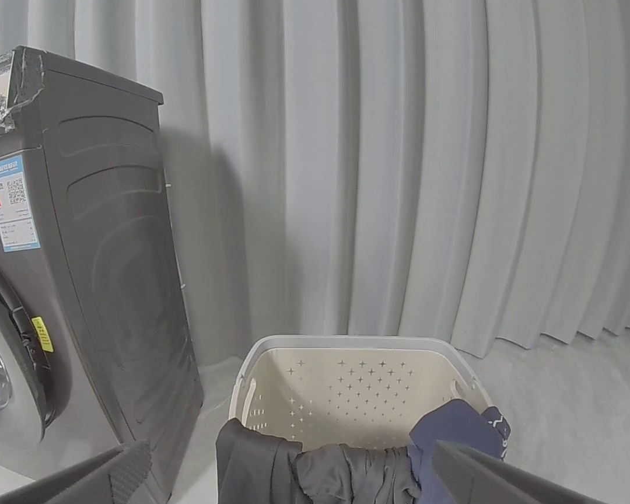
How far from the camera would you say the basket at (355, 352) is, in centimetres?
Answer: Looks like 56 cm.
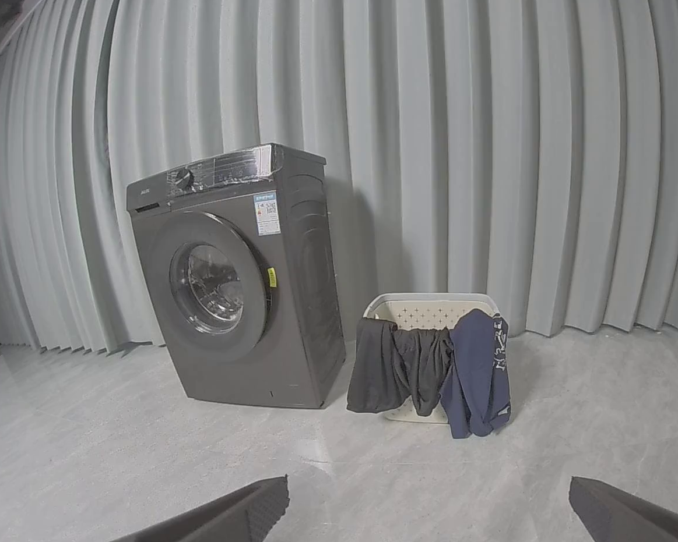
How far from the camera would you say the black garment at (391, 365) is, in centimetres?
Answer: Looks like 76 cm.
